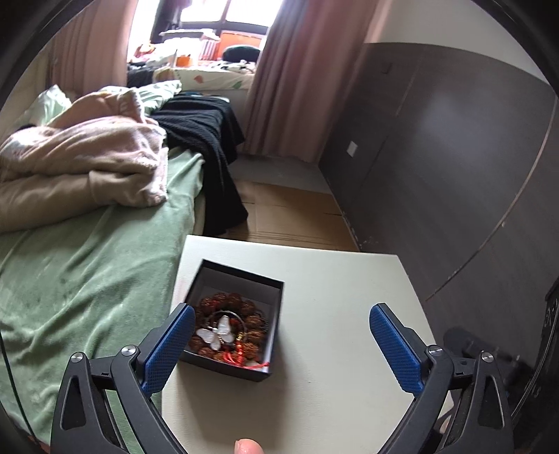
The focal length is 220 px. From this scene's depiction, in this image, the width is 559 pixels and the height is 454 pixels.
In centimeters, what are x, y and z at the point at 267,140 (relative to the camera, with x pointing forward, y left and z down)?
(145.2, 10.4, -75.1)

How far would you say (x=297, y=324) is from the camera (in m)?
0.280

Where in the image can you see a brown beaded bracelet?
(223,300)

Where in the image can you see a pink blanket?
(80,157)

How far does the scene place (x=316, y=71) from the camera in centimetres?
111.1

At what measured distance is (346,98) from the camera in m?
1.271

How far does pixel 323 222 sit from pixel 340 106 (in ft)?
3.025

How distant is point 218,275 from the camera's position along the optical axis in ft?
0.851

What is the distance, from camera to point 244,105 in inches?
50.79

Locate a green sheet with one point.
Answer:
(87,272)

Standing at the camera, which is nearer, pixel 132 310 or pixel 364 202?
pixel 132 310

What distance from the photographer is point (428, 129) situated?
652mm

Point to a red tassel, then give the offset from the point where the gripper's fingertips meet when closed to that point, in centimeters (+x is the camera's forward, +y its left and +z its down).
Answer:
(240,357), offset (6.7, 4.2, 8.4)

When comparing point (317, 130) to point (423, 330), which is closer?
point (423, 330)

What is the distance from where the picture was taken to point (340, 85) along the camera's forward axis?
1.186 metres

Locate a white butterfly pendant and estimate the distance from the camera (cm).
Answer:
(217, 332), 21.4 cm

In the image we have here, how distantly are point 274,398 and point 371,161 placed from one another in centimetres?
117.4

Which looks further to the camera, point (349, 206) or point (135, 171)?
point (349, 206)

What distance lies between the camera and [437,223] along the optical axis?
0.640m

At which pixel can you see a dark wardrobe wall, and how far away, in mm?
(454, 157), 549 mm

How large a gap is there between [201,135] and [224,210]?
338 mm

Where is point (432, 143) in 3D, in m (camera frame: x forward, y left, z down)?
(0.643, -0.614, -0.402)

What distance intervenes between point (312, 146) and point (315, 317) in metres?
1.517
